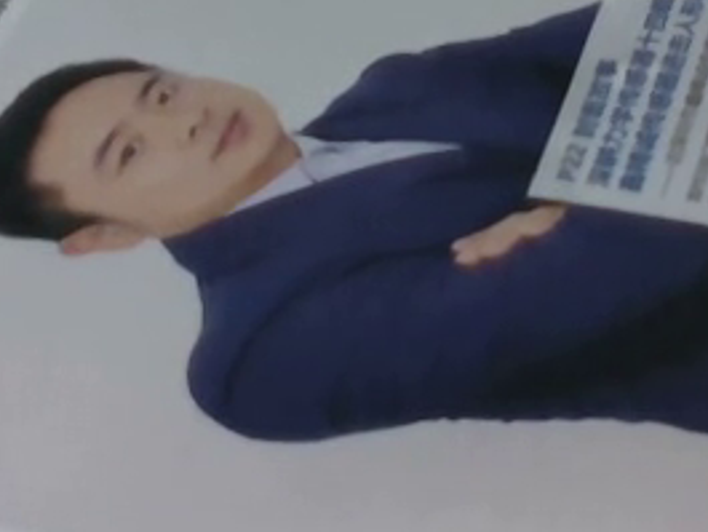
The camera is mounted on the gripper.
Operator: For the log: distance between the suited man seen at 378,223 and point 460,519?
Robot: 0.068m
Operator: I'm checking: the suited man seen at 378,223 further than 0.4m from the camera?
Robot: No
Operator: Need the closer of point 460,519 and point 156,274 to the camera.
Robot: Point 460,519
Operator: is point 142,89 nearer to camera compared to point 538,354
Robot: No
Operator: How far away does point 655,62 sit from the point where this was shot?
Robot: 0.322m
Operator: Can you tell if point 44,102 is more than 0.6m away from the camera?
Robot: No
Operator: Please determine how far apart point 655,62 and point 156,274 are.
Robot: 0.108m
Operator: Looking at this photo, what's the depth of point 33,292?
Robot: 0.326m
